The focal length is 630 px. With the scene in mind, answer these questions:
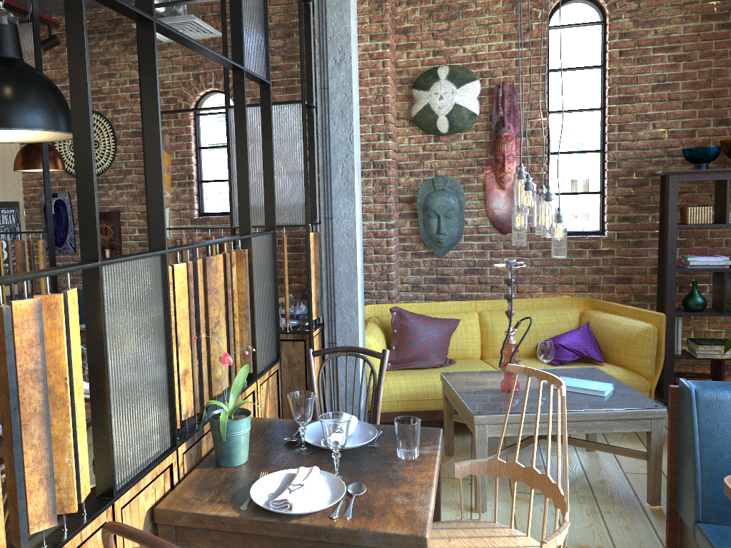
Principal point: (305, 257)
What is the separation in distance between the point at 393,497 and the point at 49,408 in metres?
0.95

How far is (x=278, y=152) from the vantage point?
3429 millimetres

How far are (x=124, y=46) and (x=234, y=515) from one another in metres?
4.81

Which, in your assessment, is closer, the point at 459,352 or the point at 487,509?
the point at 487,509

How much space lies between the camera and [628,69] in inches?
178

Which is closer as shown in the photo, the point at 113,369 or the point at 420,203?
the point at 113,369

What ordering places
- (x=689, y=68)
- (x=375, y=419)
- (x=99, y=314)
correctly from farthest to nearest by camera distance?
(x=689, y=68) → (x=375, y=419) → (x=99, y=314)

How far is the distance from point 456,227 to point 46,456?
397cm

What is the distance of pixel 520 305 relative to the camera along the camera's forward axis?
15.5 feet

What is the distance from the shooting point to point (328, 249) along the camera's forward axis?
3.66 meters

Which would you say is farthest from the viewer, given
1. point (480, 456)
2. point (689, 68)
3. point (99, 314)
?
point (689, 68)

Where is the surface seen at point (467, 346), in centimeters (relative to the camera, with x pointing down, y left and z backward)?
(64, -116, -452)

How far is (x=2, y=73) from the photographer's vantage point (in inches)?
94.4

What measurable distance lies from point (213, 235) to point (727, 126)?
3.97m

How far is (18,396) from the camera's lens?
1309 mm

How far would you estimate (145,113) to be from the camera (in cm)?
182

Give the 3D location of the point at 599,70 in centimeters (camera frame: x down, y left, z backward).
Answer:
(-139, -218, -468)

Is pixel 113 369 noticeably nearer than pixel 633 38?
Yes

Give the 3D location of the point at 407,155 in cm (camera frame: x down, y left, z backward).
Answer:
(-81, -81, -498)

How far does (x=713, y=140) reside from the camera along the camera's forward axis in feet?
14.5

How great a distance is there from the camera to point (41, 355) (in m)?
1.33

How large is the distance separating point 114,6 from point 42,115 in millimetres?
942

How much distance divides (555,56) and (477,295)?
1902mm
